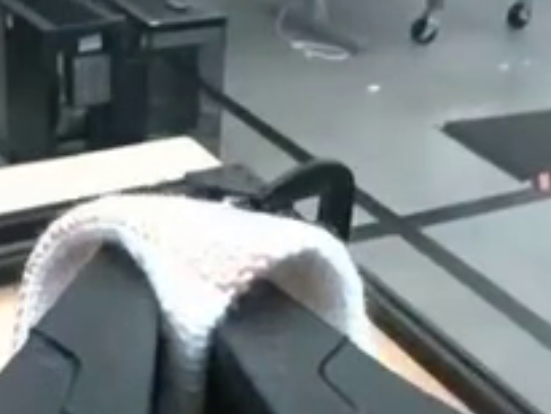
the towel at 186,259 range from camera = 0.09 m.
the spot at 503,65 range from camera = 3.61 m.
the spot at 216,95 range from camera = 2.41 m.
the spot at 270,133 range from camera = 2.88 m.
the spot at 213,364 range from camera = 0.08 m.
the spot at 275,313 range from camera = 0.08 m.
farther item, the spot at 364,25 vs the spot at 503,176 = The spot at 364,25.
